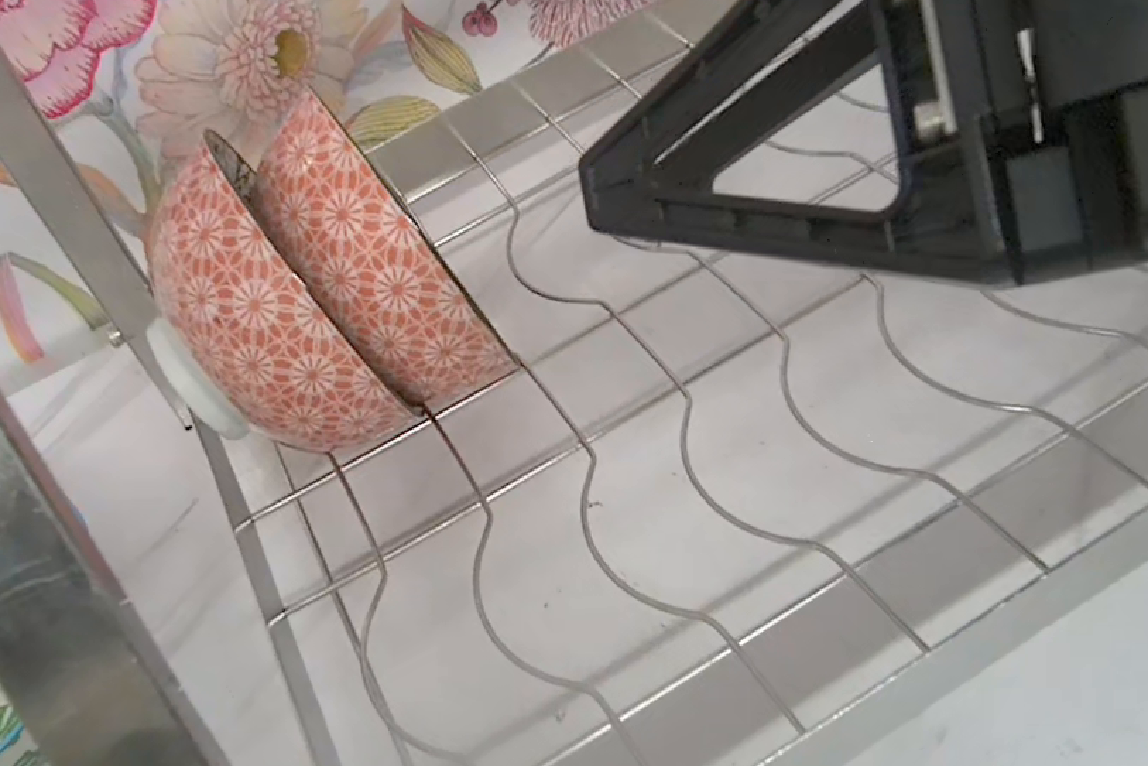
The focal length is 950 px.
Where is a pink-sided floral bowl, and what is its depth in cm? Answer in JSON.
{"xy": [261, 338], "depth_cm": 28.2}
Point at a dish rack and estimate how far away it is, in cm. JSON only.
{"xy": [629, 591], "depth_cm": 31.5}
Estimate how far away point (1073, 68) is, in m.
0.130
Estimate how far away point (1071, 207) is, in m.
0.138
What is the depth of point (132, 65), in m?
0.463
